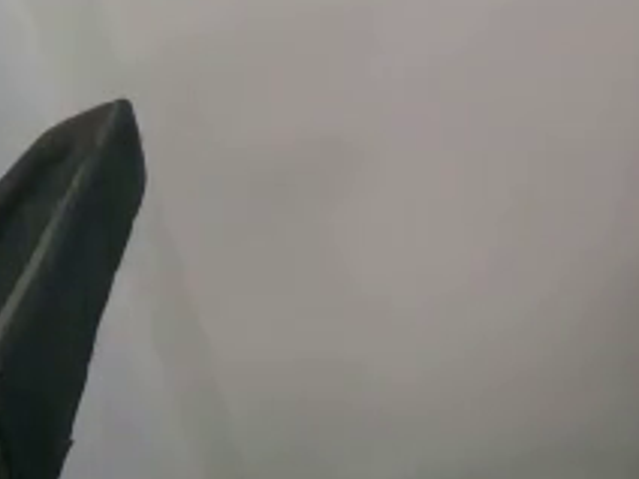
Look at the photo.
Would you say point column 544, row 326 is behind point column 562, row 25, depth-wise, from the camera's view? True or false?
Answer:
true
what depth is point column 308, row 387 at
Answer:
63.8 cm
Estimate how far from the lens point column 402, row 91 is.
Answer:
51.3 cm
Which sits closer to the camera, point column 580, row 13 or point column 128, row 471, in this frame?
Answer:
point column 580, row 13
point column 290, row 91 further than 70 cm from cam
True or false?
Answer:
false
